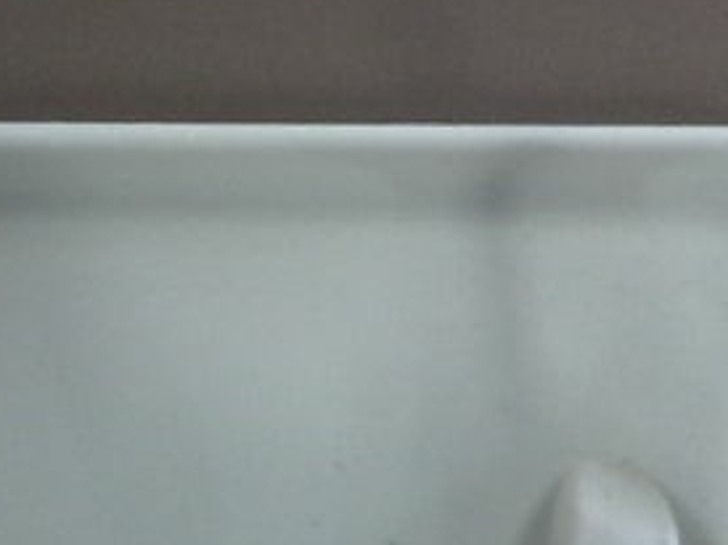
Operator: From where this photo was taken, how far away is the spot at (443, 257) in cm?
Robot: About 17 cm.
Operator: In this picture, how far from the camera is the spot at (186, 511) in cm?
Robot: The depth is 17 cm.
Operator: Compute the depth of the spot at (446, 72) in camera coordinates. Report lengths in cm.
Robot: About 17 cm from the camera.
Operator: Please report the distance between the lens and the spot at (483, 456). Report lengths in cm.
Robot: Approximately 17 cm.
Operator: How far off is the spot at (599, 33) from whoever took this picture in cm?
Robot: The camera is 17 cm from the spot at (599, 33).
